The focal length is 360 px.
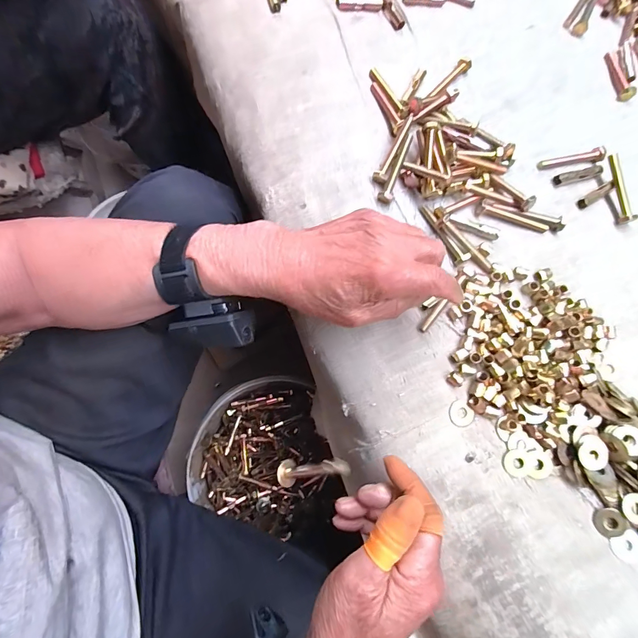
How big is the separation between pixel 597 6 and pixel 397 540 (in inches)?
23.89

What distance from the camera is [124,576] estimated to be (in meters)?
0.318

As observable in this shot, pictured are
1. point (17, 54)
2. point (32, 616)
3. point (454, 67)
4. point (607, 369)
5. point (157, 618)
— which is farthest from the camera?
point (17, 54)

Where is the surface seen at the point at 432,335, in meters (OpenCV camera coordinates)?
(0.098, 0.014, 0.308)

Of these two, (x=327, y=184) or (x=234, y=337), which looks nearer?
(x=234, y=337)

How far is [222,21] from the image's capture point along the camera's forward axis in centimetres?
37.7

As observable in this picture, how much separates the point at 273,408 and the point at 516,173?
441mm

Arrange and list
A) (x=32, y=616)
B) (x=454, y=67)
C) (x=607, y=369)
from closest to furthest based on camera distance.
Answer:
(x=32, y=616) → (x=607, y=369) → (x=454, y=67)

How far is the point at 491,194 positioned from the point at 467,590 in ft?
1.076

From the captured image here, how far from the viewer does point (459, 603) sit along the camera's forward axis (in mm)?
259

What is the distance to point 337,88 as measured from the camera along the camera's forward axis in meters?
0.360

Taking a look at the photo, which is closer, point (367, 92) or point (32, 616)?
point (32, 616)

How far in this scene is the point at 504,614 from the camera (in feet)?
0.834

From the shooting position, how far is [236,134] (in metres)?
0.364

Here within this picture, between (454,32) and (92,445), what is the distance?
573 millimetres

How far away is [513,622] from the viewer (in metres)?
0.252

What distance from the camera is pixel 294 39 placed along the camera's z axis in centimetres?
37.2

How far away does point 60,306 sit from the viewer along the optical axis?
28.1cm

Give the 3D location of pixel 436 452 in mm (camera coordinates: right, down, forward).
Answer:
(92, 104, 280)

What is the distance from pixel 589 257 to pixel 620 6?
337 mm

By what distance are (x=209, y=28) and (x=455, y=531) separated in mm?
529

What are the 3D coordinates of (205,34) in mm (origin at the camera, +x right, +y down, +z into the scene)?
(-122, -304, 383)
